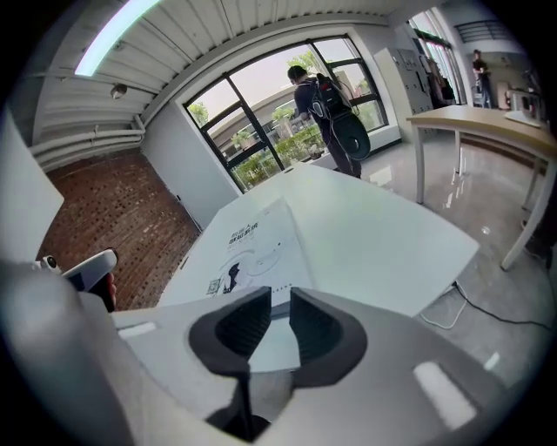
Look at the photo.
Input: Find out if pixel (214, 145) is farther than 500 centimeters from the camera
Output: no
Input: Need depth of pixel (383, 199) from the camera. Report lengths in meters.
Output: 0.196 meters
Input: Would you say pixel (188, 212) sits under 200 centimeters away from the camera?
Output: no
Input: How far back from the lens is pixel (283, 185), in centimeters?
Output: 53.1 centimeters
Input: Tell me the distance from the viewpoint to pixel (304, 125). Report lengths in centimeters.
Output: 210.8 centimeters
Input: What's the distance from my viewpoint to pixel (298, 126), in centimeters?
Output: 211.1 centimeters
